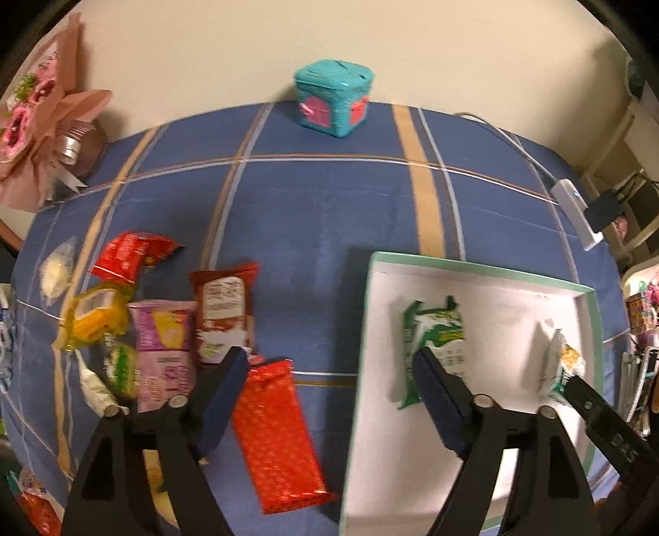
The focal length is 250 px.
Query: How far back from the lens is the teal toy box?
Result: 0.222 m
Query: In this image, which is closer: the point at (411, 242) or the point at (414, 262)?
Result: the point at (414, 262)
